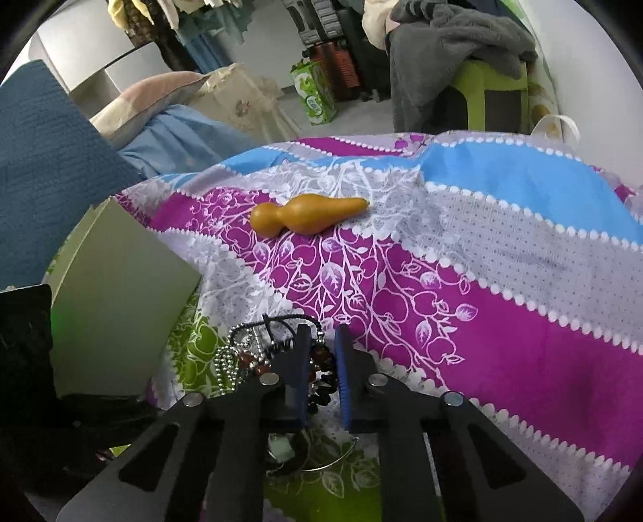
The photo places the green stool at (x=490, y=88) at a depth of 30 cm.
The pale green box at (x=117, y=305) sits 14 cm from the camera.
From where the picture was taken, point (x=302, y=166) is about 23 cm away.
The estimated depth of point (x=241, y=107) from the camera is 57 cm.
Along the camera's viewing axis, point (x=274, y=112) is 66 cm out.
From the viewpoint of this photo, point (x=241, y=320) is 16 cm away.
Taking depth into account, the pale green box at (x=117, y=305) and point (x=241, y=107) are 65 cm apart.
